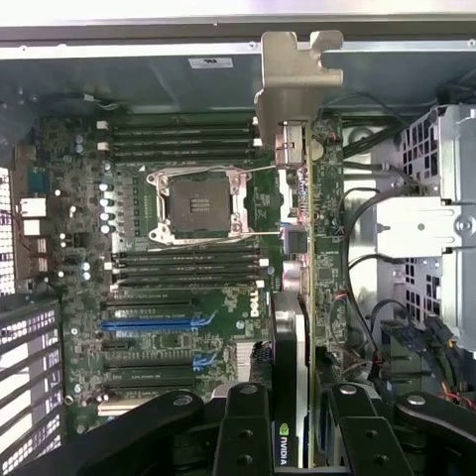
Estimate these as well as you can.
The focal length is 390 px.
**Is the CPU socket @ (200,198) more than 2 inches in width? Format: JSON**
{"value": true}

